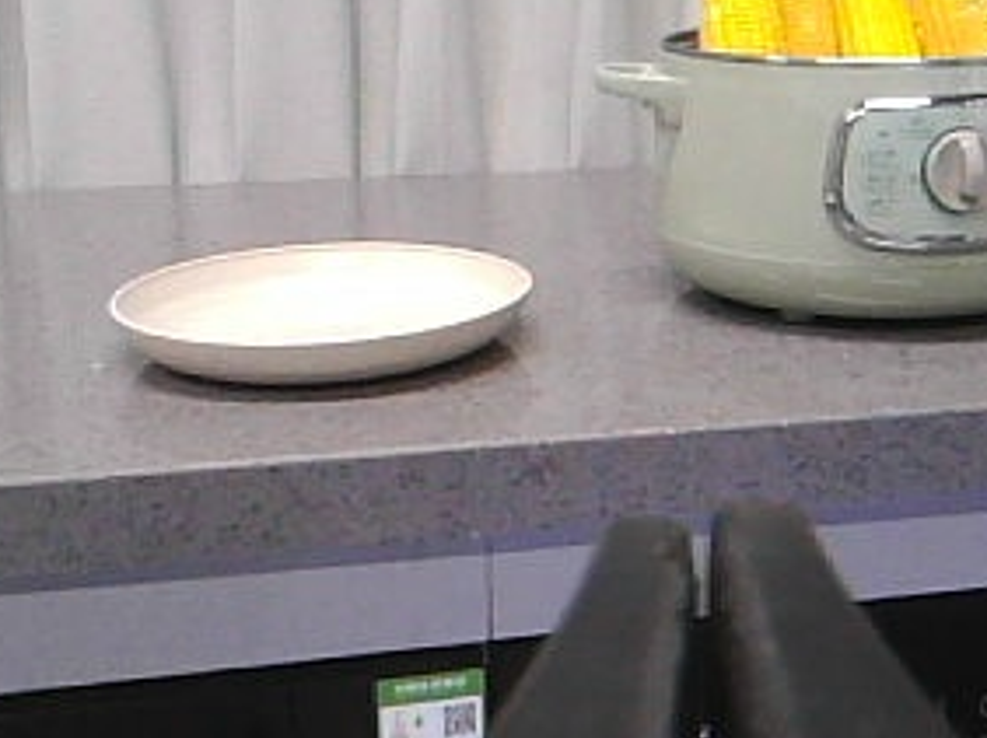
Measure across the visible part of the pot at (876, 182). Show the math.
Real size ≈ 12.3 cm
Opposite edges: (874, 60), (880, 315)
Apparent size = √((880 − 874)² + (315 − 60)²) = 255 px
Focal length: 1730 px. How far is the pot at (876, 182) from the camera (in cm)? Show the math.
Depth = focal length × real size ÷ apparent size = 1730 × 12.3 ÷ 255 = 83.4 cm
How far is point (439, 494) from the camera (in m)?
0.695
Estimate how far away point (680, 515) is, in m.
0.717
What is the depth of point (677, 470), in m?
0.714
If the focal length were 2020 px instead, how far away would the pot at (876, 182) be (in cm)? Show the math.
Depth = focal length × real size ÷ apparent size = 2020 × 12.3 ÷ 255 = 97.4 cm
